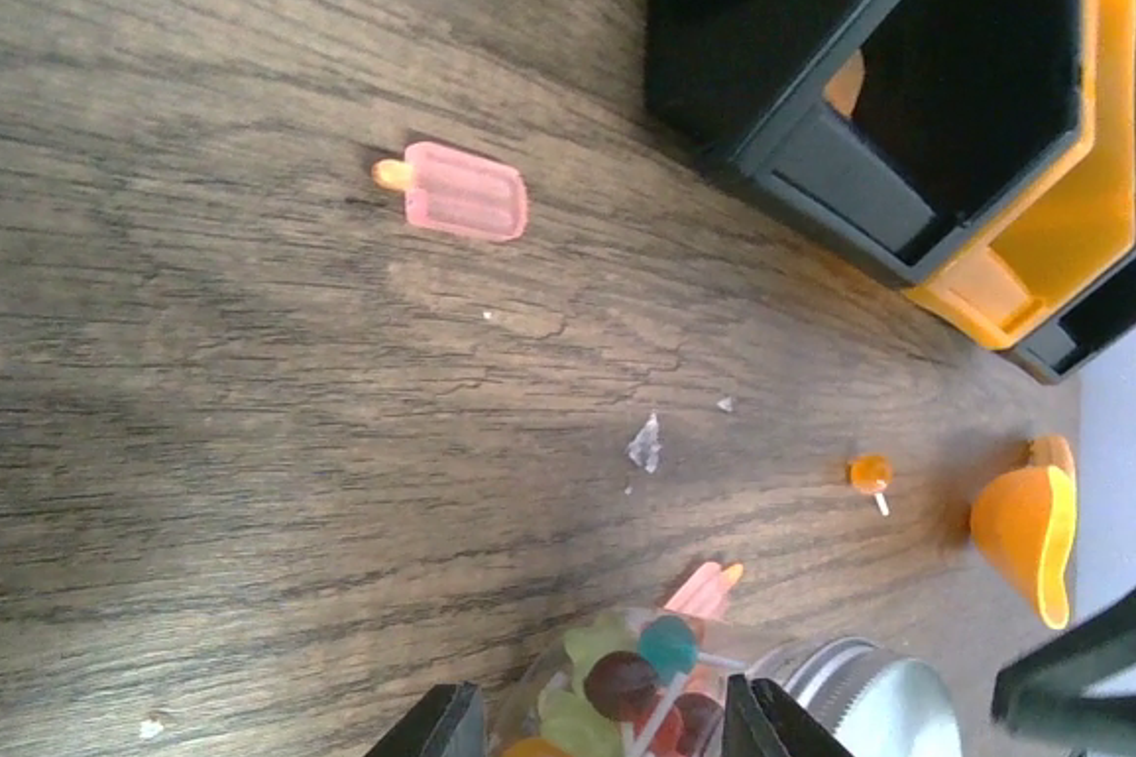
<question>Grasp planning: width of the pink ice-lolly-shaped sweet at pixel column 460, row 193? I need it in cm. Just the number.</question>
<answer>1.6</answer>
